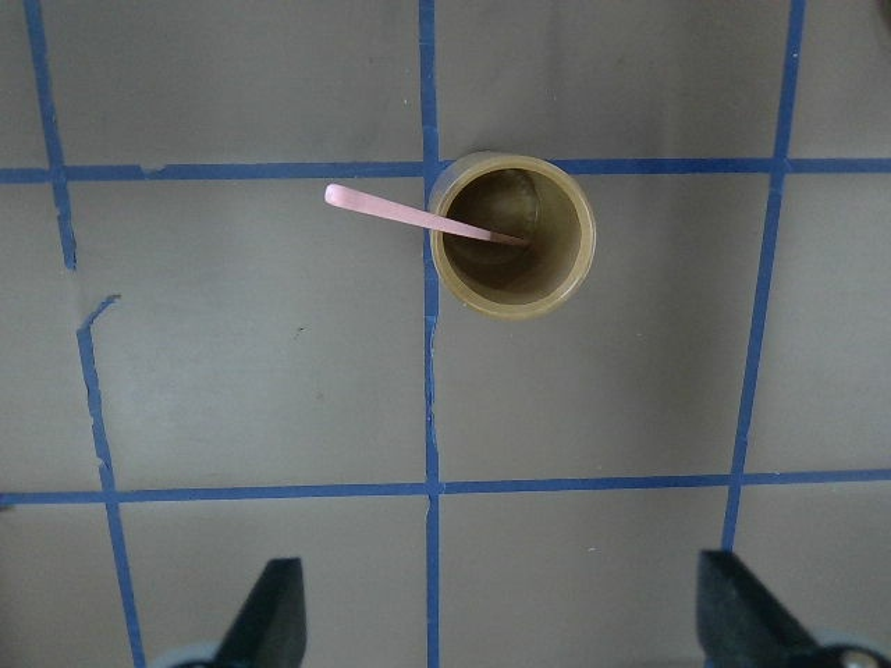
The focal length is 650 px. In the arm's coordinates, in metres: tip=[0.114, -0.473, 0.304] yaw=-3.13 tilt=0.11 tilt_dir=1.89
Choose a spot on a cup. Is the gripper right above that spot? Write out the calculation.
Cup: at (518, 195)
Going straight down, the gripper lands at: (450, 321)
Error right in the image ~ 0.045 m
Error up in the image ~ 0.087 m
Image right, in the arm's axes = (cos(yaw), sin(yaw)) = (cos(-3.13), sin(-3.13)) = (-1.000, -0.012)
Image up, in the arm's axes = (-sin(yaw), cos(yaw)) = (0.012, -1.000)
Move = error right * image right + error up * image up = 0.045 * (-1.000, -0.012) + 0.087 * (0.012, -1.000) = (-0.044, -0.088) m
Target = tip + move = (0.114, -0.473) + (-0.044, -0.088) = (0.070, -0.561) m
Length of the move = sqrt((-0.044)**2 + (-0.088)**2) = 0.098 m
Lined up (within 0.02 m)? 0.098 >= 0.02, so no
